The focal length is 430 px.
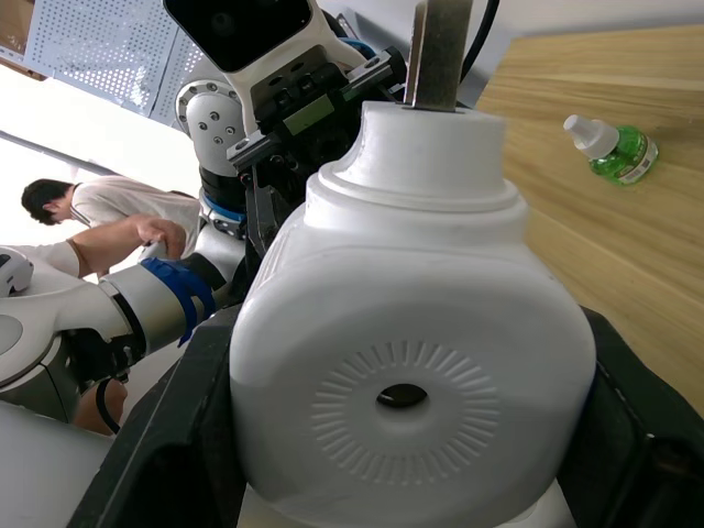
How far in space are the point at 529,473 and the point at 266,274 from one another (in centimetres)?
5.4

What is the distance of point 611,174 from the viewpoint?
35.9cm

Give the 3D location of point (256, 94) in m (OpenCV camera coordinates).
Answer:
(-0.034, -0.063, 0.162)

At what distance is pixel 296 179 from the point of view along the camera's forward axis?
0.566 feet

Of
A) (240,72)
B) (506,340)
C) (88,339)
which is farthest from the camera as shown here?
(88,339)

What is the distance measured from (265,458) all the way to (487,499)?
39 millimetres

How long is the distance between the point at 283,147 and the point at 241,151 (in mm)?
16

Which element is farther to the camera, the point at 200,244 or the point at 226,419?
the point at 200,244

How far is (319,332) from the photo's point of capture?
0.201 feet

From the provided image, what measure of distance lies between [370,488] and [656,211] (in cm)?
35.2

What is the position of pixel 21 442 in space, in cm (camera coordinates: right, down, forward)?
(-15.8, 8.7, 20.9)

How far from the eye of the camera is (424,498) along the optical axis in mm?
74

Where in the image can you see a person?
[100, 215]

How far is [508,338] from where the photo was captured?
0.204 feet

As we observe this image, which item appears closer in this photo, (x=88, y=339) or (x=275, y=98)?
(x=275, y=98)

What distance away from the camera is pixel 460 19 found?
2.49 inches

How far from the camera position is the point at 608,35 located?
0.441m

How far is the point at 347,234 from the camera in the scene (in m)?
0.064
